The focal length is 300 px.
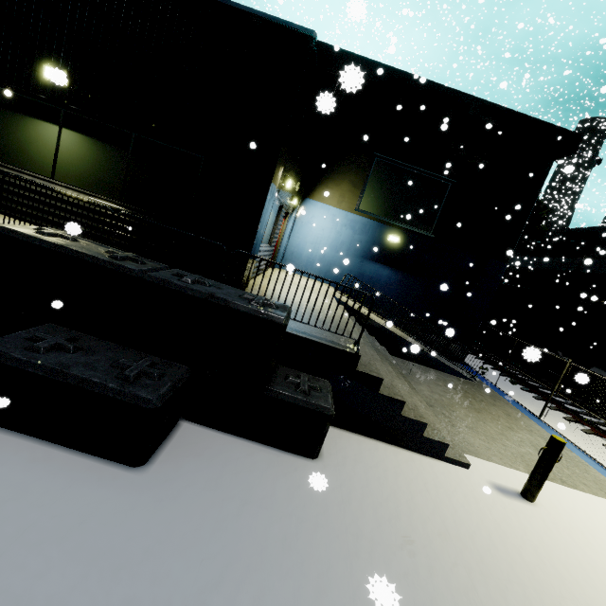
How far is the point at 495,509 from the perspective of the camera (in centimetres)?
449

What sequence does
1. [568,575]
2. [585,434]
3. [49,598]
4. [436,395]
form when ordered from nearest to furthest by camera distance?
[49,598]
[568,575]
[436,395]
[585,434]

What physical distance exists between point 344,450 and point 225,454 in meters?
1.87

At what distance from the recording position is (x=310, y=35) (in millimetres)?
5523

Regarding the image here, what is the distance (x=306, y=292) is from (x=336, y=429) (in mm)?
5397

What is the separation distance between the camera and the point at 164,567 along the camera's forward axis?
95.7 inches

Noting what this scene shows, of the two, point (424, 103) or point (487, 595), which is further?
point (424, 103)

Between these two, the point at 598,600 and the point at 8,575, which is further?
the point at 598,600

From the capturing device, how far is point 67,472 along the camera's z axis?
2918 millimetres

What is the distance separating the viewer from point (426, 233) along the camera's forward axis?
14289mm

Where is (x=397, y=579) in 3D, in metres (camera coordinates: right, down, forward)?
(0.92, 2.71, 2.97)

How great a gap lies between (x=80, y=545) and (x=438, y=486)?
4493 millimetres

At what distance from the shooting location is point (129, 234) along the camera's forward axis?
6.46 meters

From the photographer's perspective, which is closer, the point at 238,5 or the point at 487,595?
the point at 487,595

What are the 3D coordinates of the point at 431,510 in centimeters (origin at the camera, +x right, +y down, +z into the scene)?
(171, 276, 403)

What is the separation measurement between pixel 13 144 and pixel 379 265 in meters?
12.9

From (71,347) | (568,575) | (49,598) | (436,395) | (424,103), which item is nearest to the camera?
(49,598)

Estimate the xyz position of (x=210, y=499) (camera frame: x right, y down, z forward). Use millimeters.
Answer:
(-959, 2040, 3146)

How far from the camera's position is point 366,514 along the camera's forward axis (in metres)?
3.62

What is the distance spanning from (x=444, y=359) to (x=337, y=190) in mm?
8969

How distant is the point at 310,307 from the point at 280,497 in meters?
4.68

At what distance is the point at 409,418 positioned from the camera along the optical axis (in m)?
5.19

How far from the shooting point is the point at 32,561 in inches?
86.6
